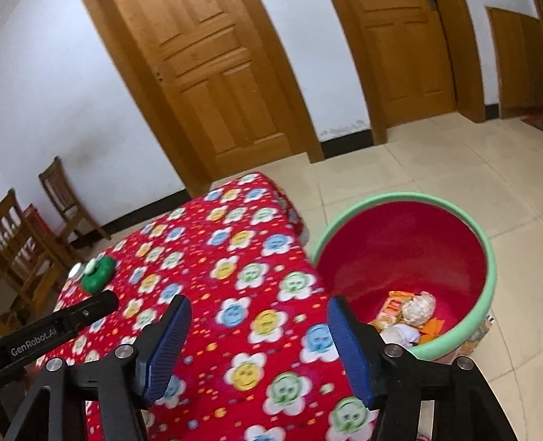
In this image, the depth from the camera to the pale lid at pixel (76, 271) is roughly 423 millimetres.
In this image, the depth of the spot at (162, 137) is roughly 1562 millimetres.
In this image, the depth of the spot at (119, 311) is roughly 335 millimetres.
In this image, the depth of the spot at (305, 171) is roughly 1617 millimetres.
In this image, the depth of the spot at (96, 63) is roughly 1187 millimetres.
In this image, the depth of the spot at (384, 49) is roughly 1343 millimetres.
